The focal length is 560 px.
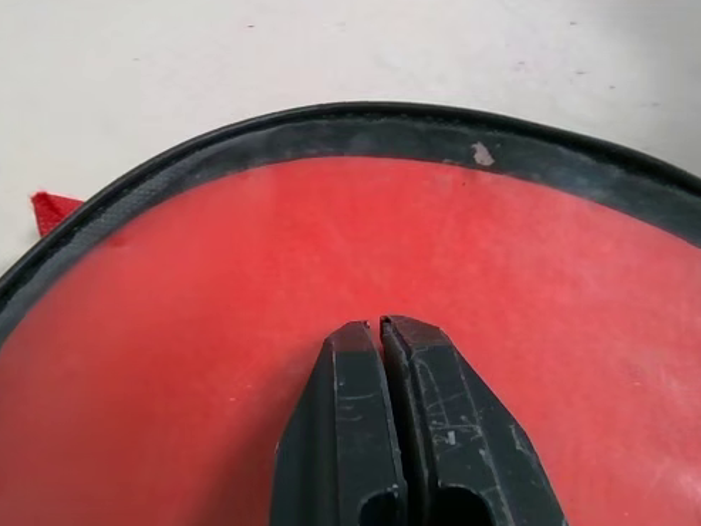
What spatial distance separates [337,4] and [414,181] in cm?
13.5

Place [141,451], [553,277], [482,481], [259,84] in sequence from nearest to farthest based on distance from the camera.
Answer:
[482,481] → [141,451] → [553,277] → [259,84]

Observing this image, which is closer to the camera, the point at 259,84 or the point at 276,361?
the point at 276,361

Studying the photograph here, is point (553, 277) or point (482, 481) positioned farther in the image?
point (553, 277)

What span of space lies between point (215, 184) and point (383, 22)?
0.440 feet

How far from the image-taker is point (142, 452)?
9.7cm

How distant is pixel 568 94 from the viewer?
0.209 m

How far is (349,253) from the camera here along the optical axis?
126 millimetres

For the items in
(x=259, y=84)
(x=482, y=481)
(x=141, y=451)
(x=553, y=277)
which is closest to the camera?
(x=482, y=481)

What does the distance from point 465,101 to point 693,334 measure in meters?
0.114

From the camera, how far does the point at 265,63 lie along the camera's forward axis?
0.204m

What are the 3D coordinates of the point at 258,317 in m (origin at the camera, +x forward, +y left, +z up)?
(0.115, 0.019, -0.011)

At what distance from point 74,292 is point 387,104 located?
0.296ft

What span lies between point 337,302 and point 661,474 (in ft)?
0.220

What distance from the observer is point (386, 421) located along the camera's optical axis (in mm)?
68

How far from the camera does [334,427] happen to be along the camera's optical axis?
6.7 cm

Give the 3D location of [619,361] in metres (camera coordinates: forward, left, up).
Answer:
(0.112, -0.053, -0.020)

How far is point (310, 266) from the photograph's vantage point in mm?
123

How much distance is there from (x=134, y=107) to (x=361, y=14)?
0.107m

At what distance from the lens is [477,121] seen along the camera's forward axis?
14.9 cm

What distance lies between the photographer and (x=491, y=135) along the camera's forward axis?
149 millimetres

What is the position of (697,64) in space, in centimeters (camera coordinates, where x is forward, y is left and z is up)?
(23.3, -14.1, 8.1)

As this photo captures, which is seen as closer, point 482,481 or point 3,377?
point 482,481
